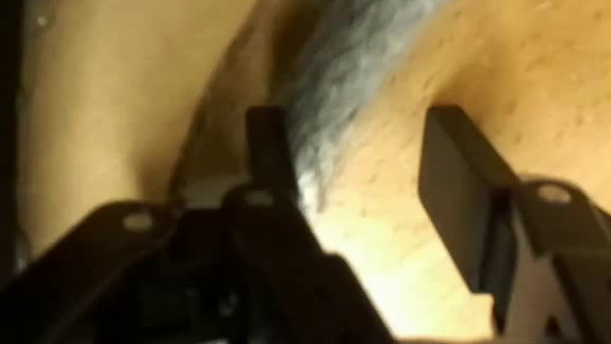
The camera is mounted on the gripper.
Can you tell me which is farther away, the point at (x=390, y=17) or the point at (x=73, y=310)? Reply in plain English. Of the point at (x=390, y=17) and the point at (x=73, y=310), the one with the larger depth is the point at (x=390, y=17).
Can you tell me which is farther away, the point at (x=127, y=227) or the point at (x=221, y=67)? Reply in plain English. Of the point at (x=127, y=227) and the point at (x=221, y=67), the one with the larger depth is the point at (x=221, y=67).
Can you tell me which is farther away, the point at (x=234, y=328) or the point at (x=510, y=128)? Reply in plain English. Of the point at (x=234, y=328) and the point at (x=510, y=128), the one with the larger depth is the point at (x=510, y=128).
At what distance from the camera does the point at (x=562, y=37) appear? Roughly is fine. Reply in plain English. The camera sees the point at (x=562, y=37) at a depth of 16 cm.
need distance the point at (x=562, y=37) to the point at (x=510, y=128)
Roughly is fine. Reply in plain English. The Euclidean distance from the point at (x=562, y=37) to the point at (x=510, y=128) measures 2 cm.
